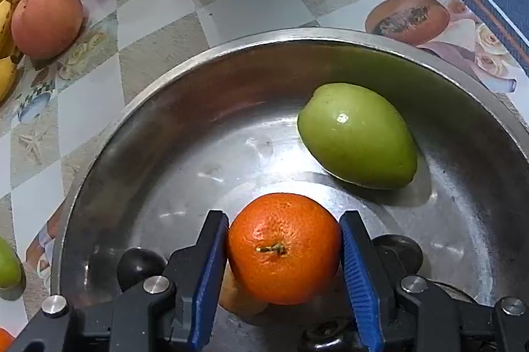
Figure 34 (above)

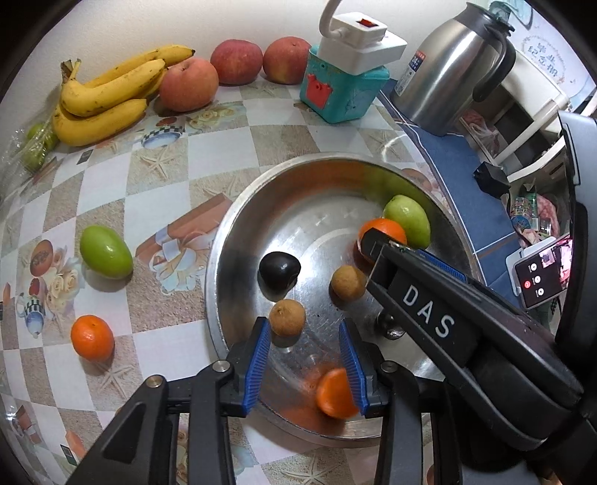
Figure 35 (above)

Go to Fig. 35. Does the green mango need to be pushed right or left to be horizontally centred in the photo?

Right

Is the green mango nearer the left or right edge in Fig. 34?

Right

